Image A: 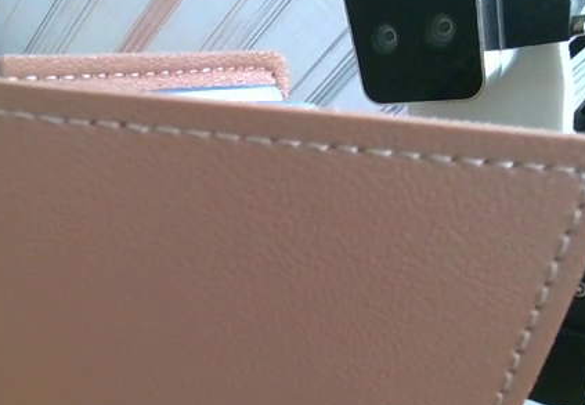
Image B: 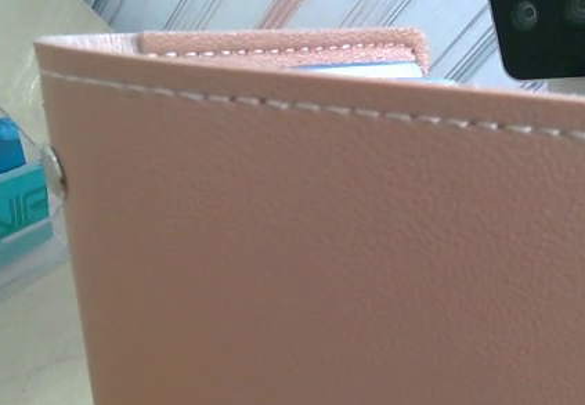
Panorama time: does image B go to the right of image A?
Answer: no
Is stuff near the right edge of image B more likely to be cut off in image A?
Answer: no
